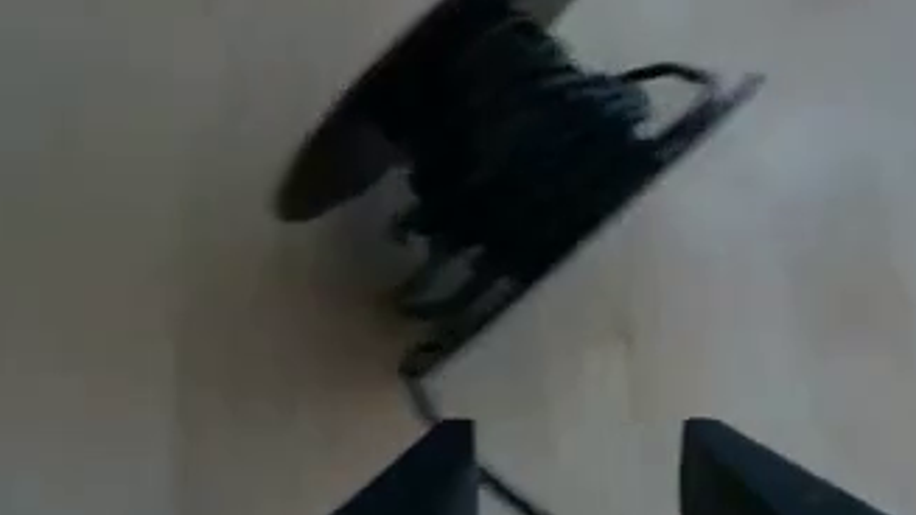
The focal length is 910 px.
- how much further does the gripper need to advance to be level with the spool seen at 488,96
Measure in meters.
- 0.036 meters
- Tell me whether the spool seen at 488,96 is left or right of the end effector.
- Left
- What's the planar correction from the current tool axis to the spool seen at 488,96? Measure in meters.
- 0.012 meters left; 0.037 meters up
